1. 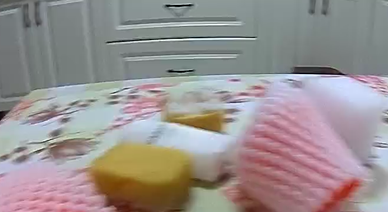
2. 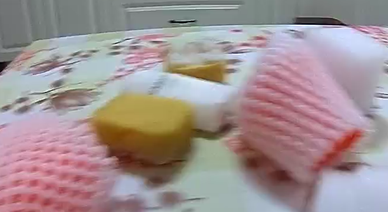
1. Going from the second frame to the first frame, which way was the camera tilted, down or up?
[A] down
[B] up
B
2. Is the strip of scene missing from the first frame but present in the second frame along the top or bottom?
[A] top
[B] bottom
B
